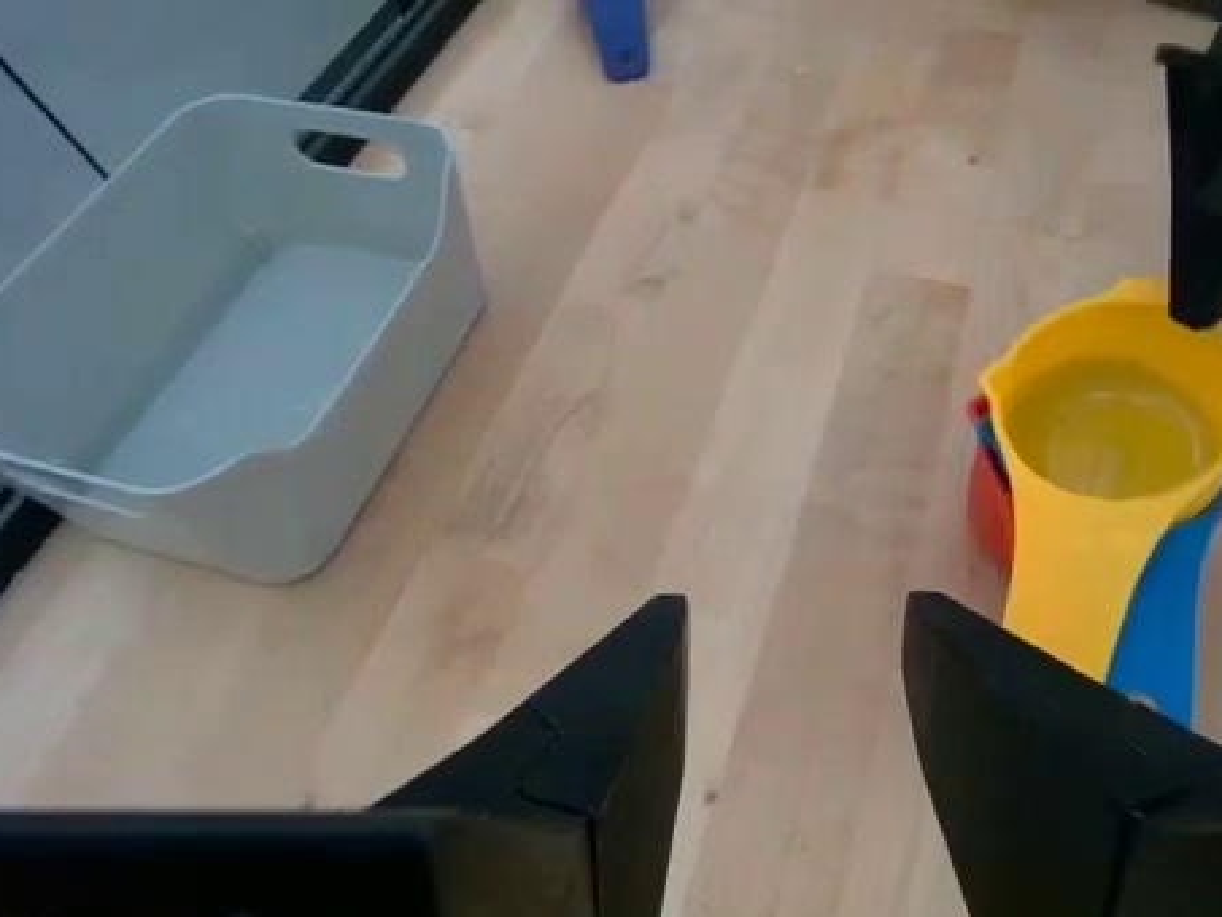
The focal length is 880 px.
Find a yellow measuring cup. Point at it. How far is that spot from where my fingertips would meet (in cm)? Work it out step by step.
Where the fingertips would meet: at (802, 647), depth ≈ 11.0 cm
Yellow measuring cup: at (1120, 389), depth ≈ 31.5 cm
Forward = object depth - fingertip depth = 31.5 - 11.0 = 20.5 cm
Right of the fingertips ≈ 13.4 cm
Down from the fingertips ≈ -5.7 cm
Distance = √(forward² + right² + down²) = √(20.5² + 13.4² + (-5.7)²) = 25.1 cm
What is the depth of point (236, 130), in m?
0.392
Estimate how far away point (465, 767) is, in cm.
6.4
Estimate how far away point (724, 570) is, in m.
0.338
